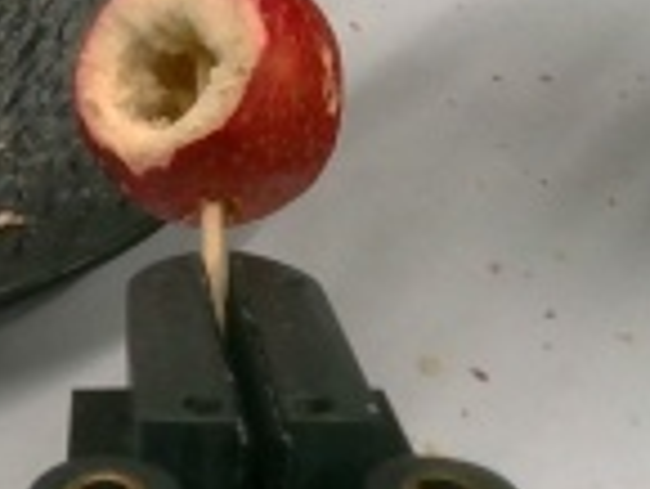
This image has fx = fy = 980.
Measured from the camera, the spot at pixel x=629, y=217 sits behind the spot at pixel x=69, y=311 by 5.3 cm.
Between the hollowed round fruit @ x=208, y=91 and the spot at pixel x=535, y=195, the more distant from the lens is the spot at pixel x=535, y=195.
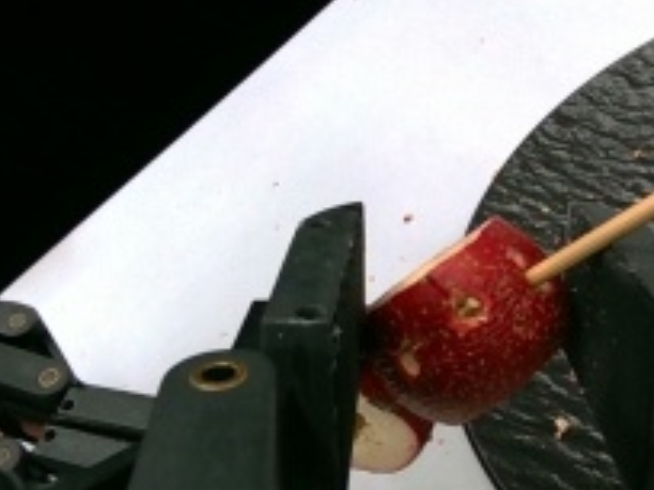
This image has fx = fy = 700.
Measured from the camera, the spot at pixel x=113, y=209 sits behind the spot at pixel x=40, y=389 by 33.5 cm.
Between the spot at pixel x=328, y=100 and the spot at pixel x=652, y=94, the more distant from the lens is the spot at pixel x=328, y=100.
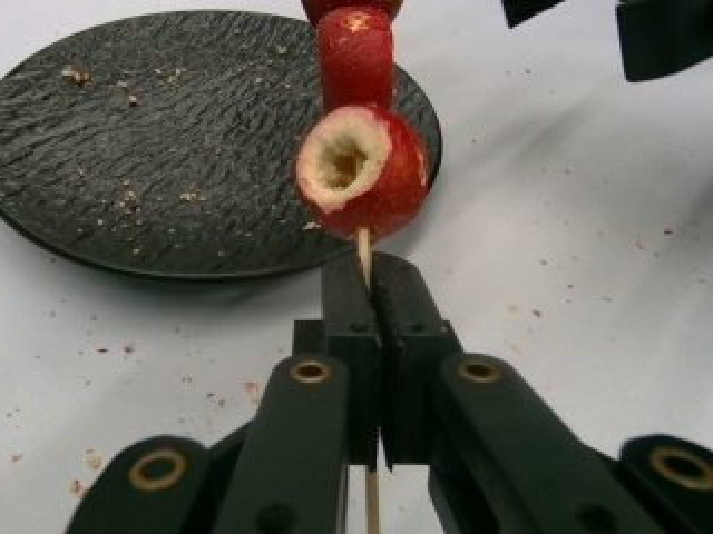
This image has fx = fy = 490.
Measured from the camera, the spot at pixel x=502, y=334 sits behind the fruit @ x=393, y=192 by 9.9 cm.
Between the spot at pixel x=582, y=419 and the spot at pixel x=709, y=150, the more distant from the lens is the spot at pixel x=709, y=150.
